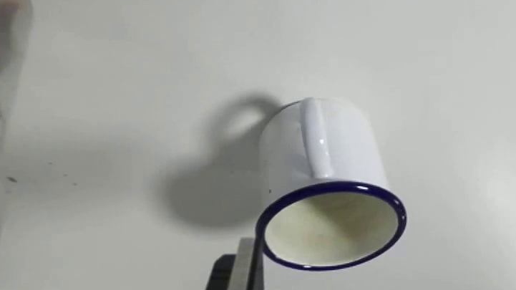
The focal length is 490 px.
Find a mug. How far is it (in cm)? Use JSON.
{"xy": [330, 223], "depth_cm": 35.1}
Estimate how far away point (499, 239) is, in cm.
49.0
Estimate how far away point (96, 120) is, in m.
0.318
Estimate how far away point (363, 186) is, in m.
0.276
